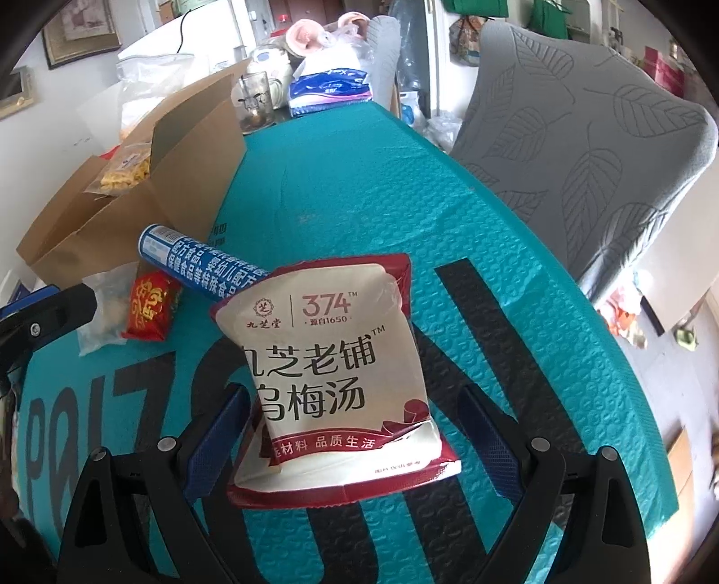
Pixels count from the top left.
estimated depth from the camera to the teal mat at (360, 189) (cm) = 22.3
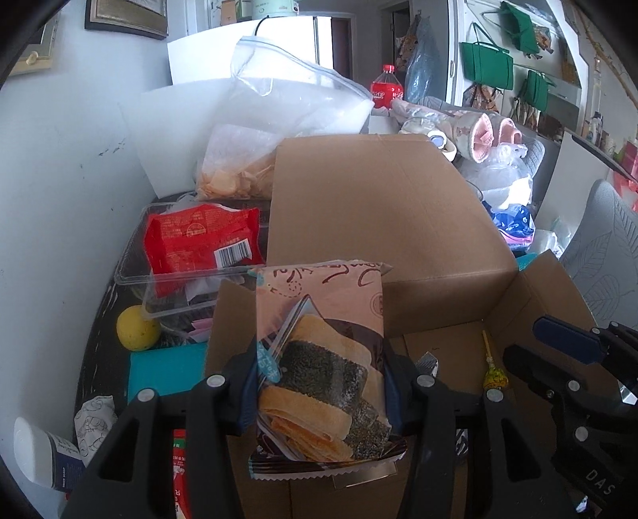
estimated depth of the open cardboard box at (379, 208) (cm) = 21.6
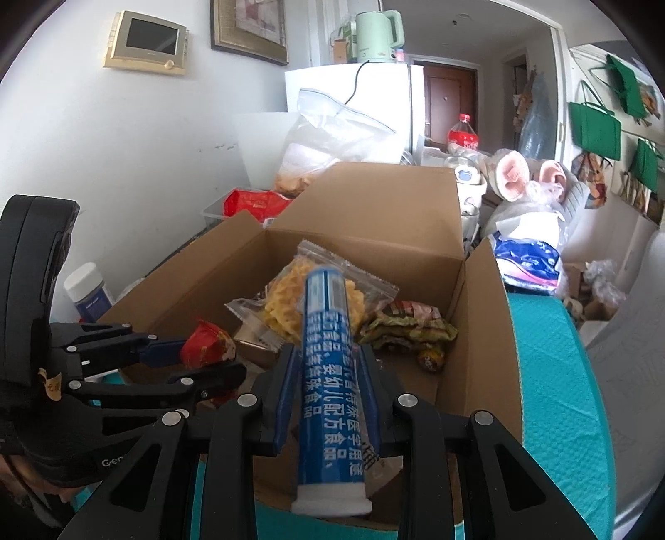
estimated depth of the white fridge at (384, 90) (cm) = 68.7
